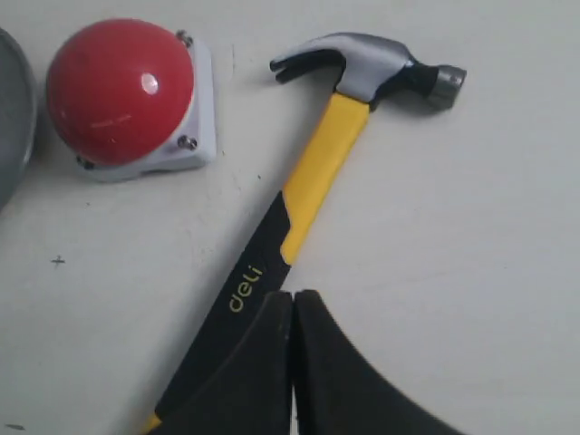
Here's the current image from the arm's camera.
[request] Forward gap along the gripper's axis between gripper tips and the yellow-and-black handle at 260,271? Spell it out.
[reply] five inches
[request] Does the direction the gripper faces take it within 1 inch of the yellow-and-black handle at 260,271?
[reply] no
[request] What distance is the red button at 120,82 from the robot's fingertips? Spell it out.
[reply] seven inches
